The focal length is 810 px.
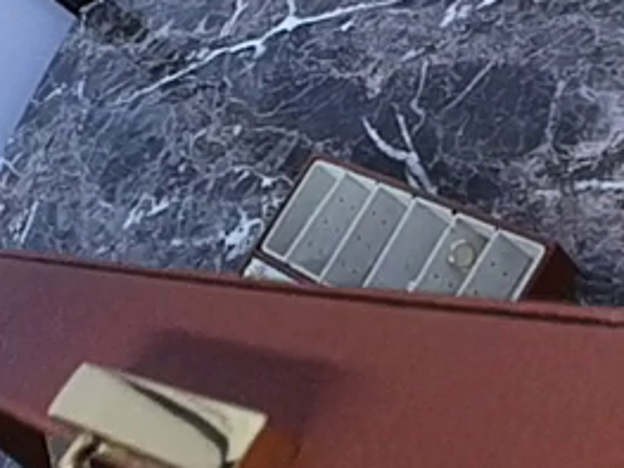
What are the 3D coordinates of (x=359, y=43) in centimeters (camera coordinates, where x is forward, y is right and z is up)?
(47.7, 2.8, 11.3)

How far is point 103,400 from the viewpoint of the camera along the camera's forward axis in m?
0.09

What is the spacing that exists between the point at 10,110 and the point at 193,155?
37.8 centimetres

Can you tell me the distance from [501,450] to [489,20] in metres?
0.38

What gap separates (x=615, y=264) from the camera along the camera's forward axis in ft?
1.00

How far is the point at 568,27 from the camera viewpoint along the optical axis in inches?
14.93

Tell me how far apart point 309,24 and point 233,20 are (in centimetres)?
8.7

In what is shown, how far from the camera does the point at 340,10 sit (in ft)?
1.65

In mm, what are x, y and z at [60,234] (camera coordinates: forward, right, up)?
(597, -190, 0)

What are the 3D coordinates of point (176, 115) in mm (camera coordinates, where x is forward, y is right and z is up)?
(571, -96, 84)

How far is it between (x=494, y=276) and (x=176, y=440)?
0.849 feet

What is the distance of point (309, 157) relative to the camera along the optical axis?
0.45 meters

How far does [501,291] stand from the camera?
318 mm

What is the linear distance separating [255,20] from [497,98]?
0.24 m

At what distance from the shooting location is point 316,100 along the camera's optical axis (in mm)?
474

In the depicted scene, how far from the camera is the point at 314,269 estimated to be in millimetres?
380

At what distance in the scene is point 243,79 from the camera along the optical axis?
53.6 centimetres
